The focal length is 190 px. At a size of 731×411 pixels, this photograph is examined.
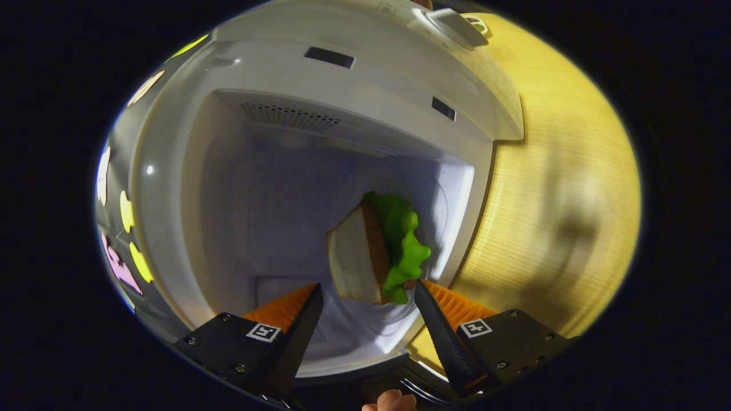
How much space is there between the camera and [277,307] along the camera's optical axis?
3.68 inches

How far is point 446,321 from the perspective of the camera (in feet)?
0.257

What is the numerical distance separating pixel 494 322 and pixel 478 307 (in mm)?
29

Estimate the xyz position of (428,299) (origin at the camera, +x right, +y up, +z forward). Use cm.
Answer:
(4.4, -7.3, 11.0)

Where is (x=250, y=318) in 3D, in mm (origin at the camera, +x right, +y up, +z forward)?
(-69, -74, 73)

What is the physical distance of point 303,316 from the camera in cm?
9.0

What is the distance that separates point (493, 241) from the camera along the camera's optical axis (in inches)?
5.72

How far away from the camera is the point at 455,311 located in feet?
0.289

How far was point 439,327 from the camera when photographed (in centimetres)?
7.9

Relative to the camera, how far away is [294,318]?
0.084 meters

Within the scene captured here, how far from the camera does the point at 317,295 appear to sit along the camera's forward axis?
126 mm
